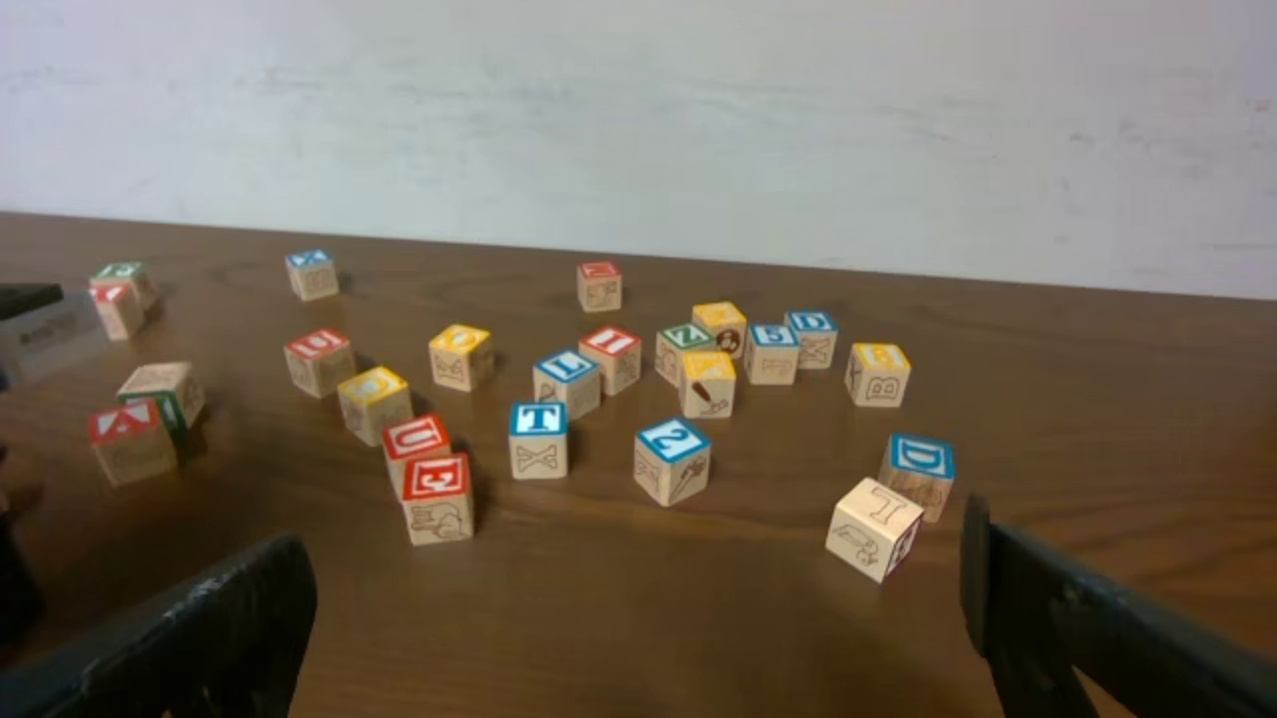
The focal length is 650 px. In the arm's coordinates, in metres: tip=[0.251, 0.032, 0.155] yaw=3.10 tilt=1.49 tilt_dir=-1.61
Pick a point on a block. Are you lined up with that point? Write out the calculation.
Block: at (874, 515)
Where the gripper would land if it went straight down: below the image
Gap right in the image ≈ 0.110 m
Gap up in the image ≈ 0.161 m
Image right, in the arm's axes = (cos(yaw), sin(yaw)) = (cos(3.10), sin(3.10)) = (-0.999, 0.042)
Image up, in the arm's axes = (-sin(yaw), cos(yaw)) = (-0.042, -0.999)
Move = gap right * image right + gap up * image up = 0.110 * (-0.999, 0.042) + 0.161 * (-0.042, -0.999) = (-0.117, -0.156) m
New position = tip + move = (0.251, 0.032) + (-0.117, -0.156) = (0.134, -0.124) m
Distance to move = sqrt((-0.117)^2 + (-0.156)^2) = 0.195 m
Lined up (within 0.02 m)? 0.195 >= 0.02, so no
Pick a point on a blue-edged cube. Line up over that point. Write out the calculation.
Blue-edged cube: at (539, 419)
Where the gripper would land if it went straight down: below the image
Gap right in the image ≈ -0.052 m
Gap up in the image ≈ 0.221 m
Image right, in the arm's axes = (cos(yaw), sin(yaw)) = (cos(3.10), sin(3.10)) = (-0.999, 0.042)
Image up, in the arm's axes = (-sin(yaw), cos(yaw)) = (-0.042, -0.999)
Move = gap right * image right + gap up * image up = -0.052 * (-0.999, 0.042) + 0.221 * (-0.042, -0.999) = (0.043, -0.223) m
New position = tip + move = (0.251, 0.032) + (0.043, -0.223) = (0.294, -0.191) m
Distance to move = sqrt(0.043^2 + (-0.223)^2) = 0.227 m
Lined up already (within 0.02 m)? 0.227 >= 0.02, so no
